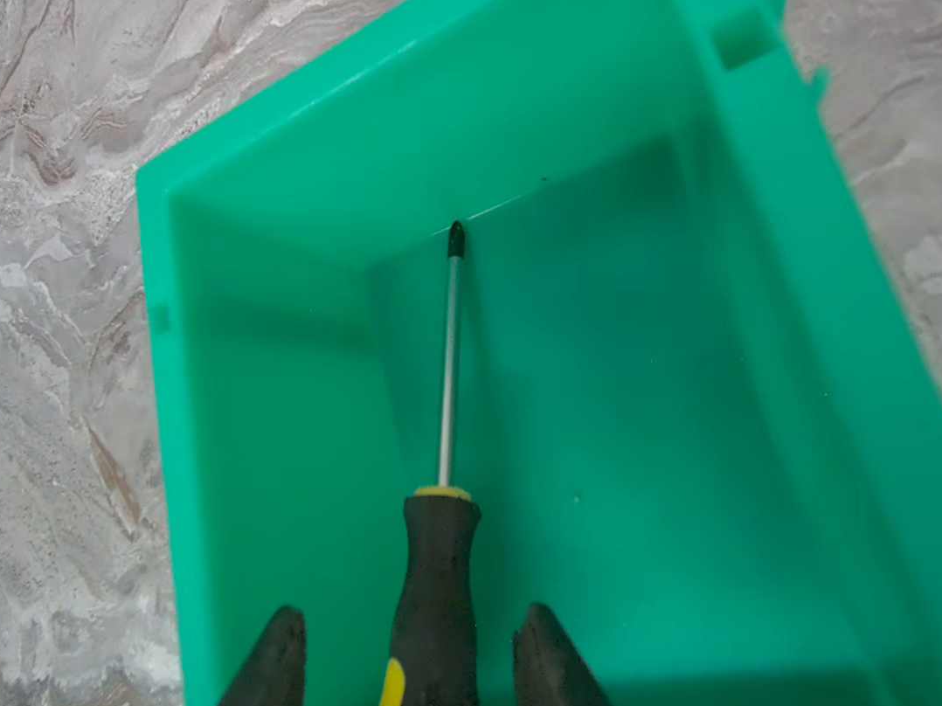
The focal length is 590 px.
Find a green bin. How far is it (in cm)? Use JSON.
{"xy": [713, 468], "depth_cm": 14.0}
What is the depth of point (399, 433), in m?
0.174
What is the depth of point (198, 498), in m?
0.110
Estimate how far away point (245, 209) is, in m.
0.138
